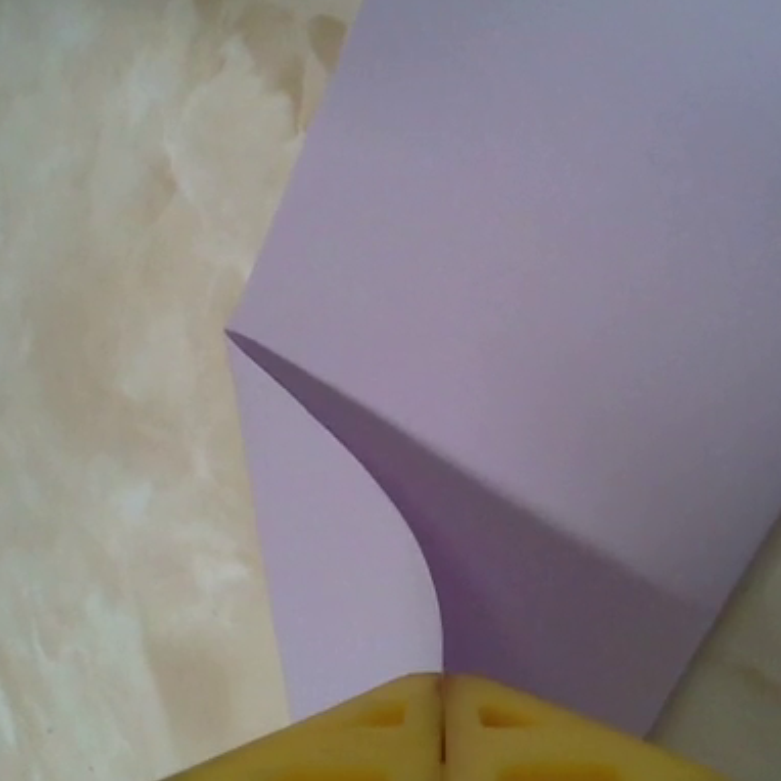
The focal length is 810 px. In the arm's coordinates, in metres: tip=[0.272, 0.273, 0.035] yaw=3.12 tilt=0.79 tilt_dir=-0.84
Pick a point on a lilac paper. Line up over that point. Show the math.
Lilac paper: at (634, 178)
Spot straight below the gripper: (538, 678)
Offset right in the image ≈ 0.018 m
Offset up in the image ≈ 0.068 m
Image right, in the arm's axes = (cos(yaw), sin(yaw)) = (cos(3.12), sin(3.12)) = (-1.000, 0.022)
Image up, in the arm's axes = (-sin(yaw), cos(yaw)) = (-0.022, -1.000)
Move = offset right × image right + offset up × image up = 0.018 × (-1.000, 0.022) + 0.068 × (-0.022, -1.000) = (-0.019, -0.068) m
Goal = tip + move = (0.272, 0.273) + (-0.019, -0.068) = (0.253, 0.205) m
Length of the move = √((-0.019)² + (-0.068)²) = 0.071 m
Lined up to begin with (within 0.02 m)? 0.071 ≥ 0.02, so no
